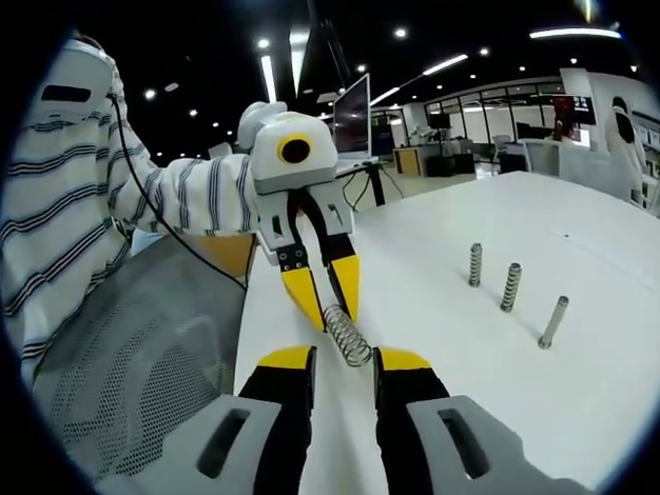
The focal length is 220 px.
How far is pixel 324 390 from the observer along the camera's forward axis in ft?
0.58

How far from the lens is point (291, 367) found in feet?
0.27

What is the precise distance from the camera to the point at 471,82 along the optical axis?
11.877 feet

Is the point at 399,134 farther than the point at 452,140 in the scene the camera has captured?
Yes

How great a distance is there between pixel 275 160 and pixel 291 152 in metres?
0.01

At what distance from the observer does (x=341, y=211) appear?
0.19m

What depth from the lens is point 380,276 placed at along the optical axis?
1.072 feet

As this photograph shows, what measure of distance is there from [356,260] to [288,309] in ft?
0.61

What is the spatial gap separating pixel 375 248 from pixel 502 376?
12.57 inches

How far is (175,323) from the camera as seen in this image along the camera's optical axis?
9.36 inches

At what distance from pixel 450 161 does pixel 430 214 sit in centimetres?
467.0

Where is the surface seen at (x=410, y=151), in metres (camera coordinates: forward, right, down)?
(4.537, 1.818, -2.217)

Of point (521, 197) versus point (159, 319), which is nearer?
point (159, 319)

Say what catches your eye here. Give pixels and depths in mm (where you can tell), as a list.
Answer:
- spring (349,335): 125 mm
- mesh chair (142,353)

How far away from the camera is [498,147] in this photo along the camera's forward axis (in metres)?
3.46

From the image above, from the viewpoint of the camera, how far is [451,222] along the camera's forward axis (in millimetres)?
430

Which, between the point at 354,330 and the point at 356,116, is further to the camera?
the point at 356,116

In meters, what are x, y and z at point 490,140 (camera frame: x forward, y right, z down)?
(4.087, 4.015, -2.747)
